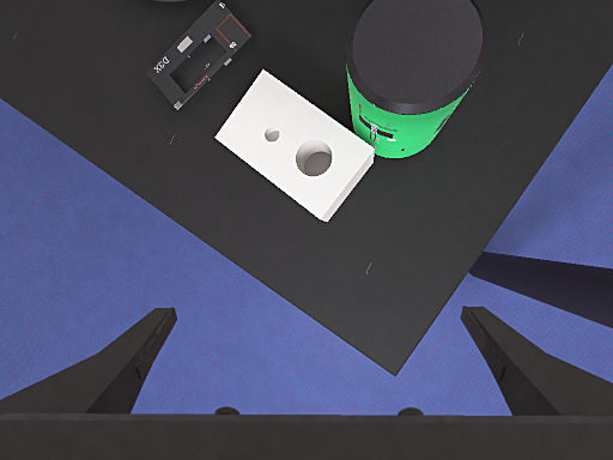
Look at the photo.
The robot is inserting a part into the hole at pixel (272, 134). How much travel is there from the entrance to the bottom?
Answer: approx. 0.009 meters
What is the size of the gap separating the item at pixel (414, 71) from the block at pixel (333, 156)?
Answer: approx. 0.006 meters
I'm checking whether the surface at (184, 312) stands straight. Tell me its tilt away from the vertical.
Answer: approx. 90 degrees
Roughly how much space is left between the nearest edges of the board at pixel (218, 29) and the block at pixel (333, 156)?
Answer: approx. 0.052 meters
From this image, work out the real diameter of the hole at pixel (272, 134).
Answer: approx. 0.012 meters
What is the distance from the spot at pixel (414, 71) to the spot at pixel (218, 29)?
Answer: approx. 0.210 meters
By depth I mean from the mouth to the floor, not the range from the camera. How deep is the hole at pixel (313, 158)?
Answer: approx. 0.036 meters
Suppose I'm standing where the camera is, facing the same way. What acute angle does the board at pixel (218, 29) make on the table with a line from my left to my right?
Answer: approx. 41 degrees
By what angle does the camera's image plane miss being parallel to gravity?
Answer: approx. 80 degrees
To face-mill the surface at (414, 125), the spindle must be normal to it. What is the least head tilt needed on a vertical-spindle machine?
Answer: approx. 90 degrees
